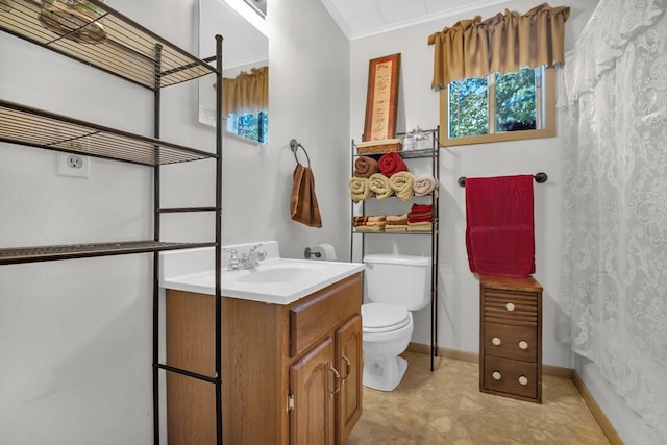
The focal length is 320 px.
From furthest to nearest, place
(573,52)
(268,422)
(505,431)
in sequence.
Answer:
1. (573,52)
2. (505,431)
3. (268,422)

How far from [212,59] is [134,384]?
109cm

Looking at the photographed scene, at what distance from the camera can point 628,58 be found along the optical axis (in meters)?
1.29

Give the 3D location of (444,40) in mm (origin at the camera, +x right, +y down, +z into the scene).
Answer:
(819, -1346, 2357)

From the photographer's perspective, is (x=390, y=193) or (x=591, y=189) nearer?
(x=591, y=189)

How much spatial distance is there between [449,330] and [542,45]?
205cm

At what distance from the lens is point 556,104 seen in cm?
211

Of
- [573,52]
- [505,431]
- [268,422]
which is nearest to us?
[268,422]

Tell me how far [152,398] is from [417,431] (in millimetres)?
1205

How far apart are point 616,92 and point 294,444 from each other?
6.31 feet

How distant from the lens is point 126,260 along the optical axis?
1.03 m

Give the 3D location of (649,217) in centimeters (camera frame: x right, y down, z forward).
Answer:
(113, -2, 114)

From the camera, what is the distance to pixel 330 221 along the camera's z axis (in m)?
2.38

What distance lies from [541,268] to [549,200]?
458mm

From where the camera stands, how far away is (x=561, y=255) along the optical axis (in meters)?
2.10

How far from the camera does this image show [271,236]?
1725 mm

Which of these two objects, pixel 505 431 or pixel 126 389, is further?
pixel 505 431

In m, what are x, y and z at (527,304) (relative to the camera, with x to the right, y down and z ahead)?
(1.12, 0.47, 1.84)

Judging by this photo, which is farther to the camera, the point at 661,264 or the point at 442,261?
the point at 442,261

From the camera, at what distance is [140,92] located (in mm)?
1059

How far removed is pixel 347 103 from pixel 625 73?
1767 millimetres

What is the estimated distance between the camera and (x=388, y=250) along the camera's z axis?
8.33ft

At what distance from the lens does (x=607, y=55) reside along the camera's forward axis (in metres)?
1.45
